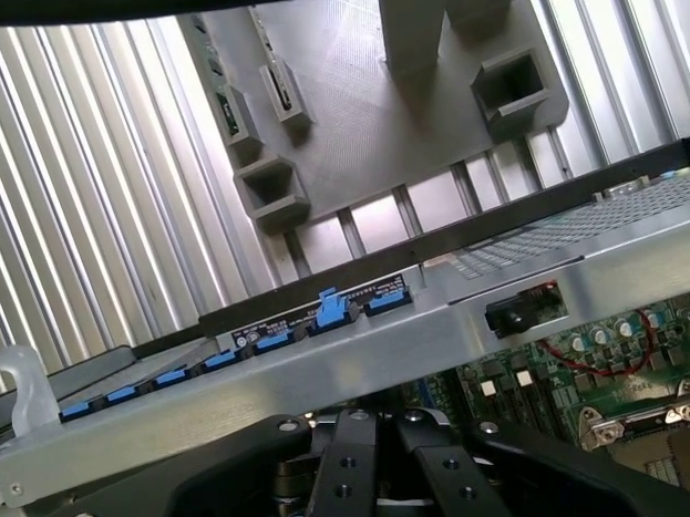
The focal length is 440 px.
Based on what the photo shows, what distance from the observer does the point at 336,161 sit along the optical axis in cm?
28.4

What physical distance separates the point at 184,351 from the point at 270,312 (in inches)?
2.30

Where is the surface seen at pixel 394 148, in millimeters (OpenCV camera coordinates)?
(32, -70, 279)

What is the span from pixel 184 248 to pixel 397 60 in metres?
0.19

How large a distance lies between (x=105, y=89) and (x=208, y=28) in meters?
0.09

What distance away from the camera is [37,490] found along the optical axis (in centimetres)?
13.6

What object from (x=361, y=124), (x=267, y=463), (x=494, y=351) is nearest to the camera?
(x=267, y=463)

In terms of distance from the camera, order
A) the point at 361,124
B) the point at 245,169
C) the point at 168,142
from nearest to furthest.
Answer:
the point at 245,169 → the point at 361,124 → the point at 168,142

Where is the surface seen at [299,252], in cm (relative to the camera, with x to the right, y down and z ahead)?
(-3.1, -0.4, 29.8)

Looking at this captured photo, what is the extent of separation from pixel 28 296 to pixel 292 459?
329 mm

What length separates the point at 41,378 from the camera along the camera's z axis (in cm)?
17.6

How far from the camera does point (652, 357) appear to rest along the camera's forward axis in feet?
0.80

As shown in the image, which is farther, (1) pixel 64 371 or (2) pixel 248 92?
(2) pixel 248 92

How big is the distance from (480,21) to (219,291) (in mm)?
243

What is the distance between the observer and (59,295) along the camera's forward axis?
32.7 cm

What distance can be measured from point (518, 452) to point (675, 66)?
277mm

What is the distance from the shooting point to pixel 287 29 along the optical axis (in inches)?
11.09

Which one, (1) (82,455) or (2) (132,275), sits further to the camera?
(2) (132,275)

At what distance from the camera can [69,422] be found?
0.15 m

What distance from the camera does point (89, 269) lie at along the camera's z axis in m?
0.32

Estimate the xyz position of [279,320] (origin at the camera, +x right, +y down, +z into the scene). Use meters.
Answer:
(-0.042, 0.040, 0.281)

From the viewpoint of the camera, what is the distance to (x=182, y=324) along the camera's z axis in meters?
0.31
